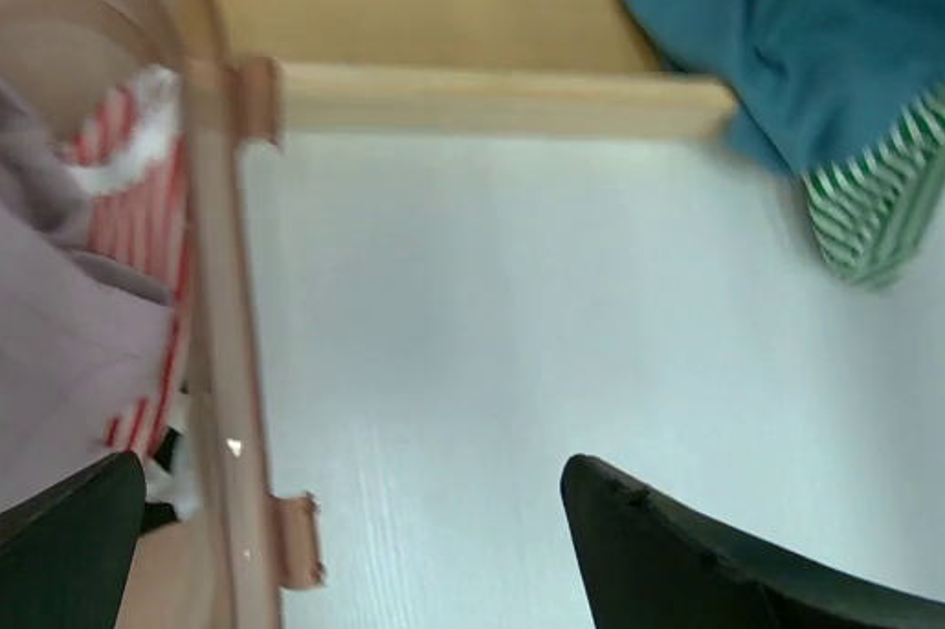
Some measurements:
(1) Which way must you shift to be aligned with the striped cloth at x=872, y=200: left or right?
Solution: right
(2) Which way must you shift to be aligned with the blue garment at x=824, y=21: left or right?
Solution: right
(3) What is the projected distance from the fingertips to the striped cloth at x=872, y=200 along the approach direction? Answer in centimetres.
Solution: 28.7 cm
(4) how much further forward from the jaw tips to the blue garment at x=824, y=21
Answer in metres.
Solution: 0.328 m
